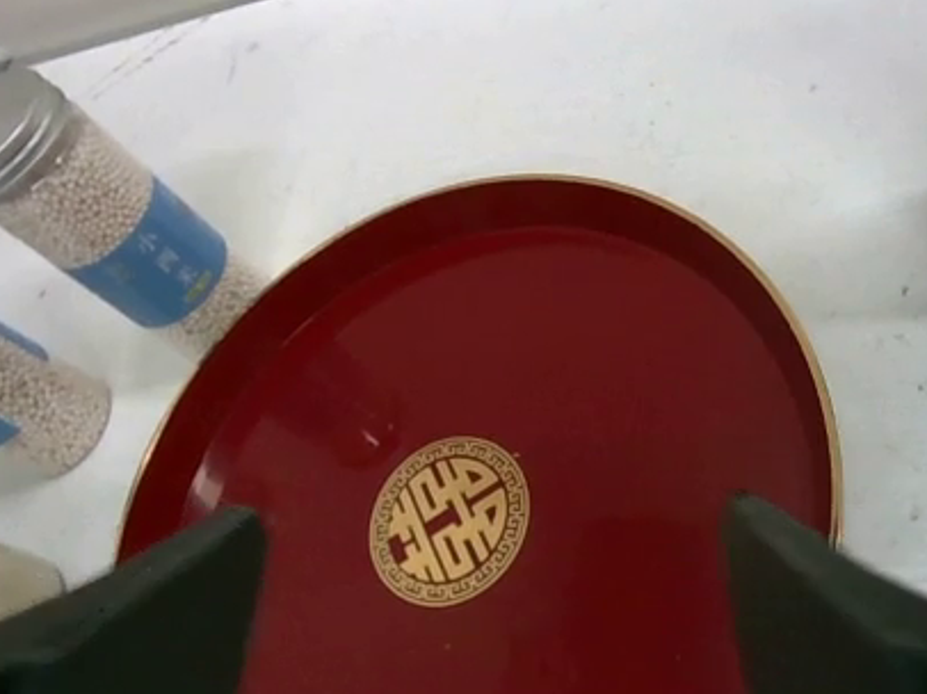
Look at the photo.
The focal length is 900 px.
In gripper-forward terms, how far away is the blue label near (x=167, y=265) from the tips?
Moving straight along its axis, the tool tip reaches the level of the blue label near (x=167, y=265) after 22.5 cm.
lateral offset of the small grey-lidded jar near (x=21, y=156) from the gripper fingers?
The side-to-side move that centers the gripper on the small grey-lidded jar near (x=21, y=156) is 18.3 cm left.
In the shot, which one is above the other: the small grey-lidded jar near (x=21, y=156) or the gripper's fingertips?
The small grey-lidded jar near (x=21, y=156) appears above the gripper's fingertips in the shot.
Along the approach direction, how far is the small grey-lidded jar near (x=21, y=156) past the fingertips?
The fingertips would draw level with the small grey-lidded jar near (x=21, y=156) after a forward move of 21.1 cm.
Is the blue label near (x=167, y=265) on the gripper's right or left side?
For alignment with the blue label near (x=167, y=265), the direction of travel is left.
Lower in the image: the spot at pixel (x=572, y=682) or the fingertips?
The spot at pixel (x=572, y=682) is lower in the image.
